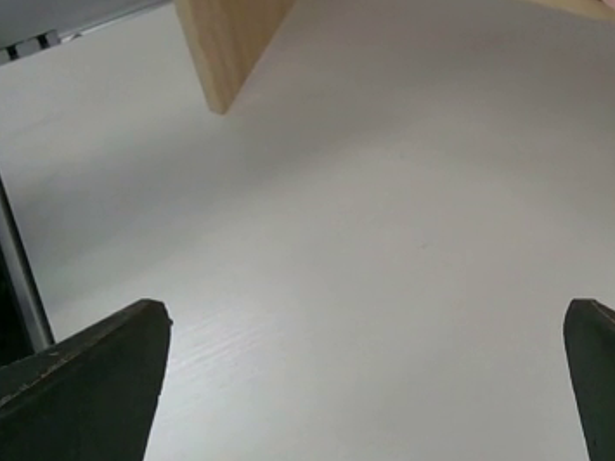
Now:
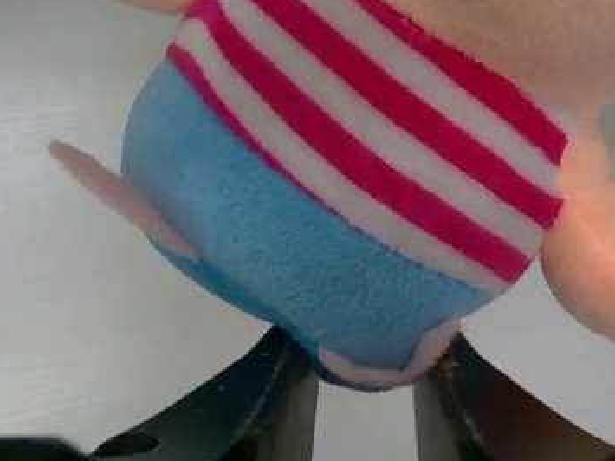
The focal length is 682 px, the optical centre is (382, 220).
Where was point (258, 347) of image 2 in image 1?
on the gripper
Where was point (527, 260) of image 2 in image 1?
moved
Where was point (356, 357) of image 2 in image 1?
moved
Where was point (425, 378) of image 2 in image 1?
on the gripper
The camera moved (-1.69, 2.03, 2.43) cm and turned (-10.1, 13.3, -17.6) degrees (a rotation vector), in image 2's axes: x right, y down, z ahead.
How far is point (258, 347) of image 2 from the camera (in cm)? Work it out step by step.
In image 1: it moves with the camera, so can't triangulate
Depth ≈ 11.2 cm
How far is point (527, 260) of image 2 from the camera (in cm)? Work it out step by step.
In image 1: it moved, so can't triangulate
Depth ≈ 12.1 cm
